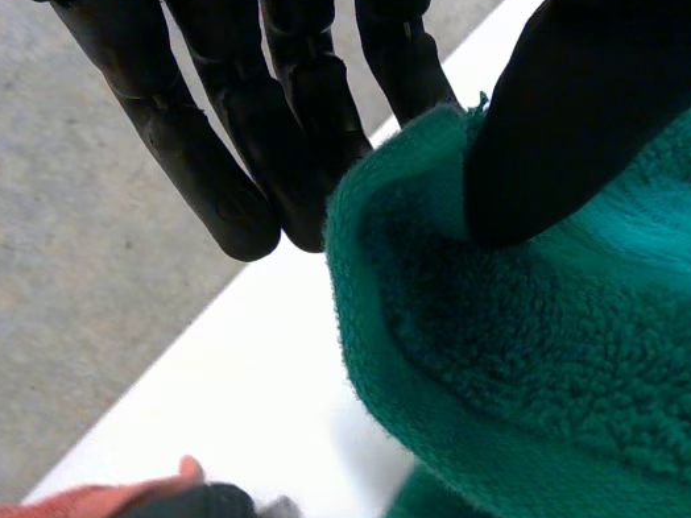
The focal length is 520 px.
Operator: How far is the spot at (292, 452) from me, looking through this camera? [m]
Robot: around 0.304 metres
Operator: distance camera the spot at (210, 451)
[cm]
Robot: around 36.2 centimetres
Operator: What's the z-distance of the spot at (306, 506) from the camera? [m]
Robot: around 0.263 metres
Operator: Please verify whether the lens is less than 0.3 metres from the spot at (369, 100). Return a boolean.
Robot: false
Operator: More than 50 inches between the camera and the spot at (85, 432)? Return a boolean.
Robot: false
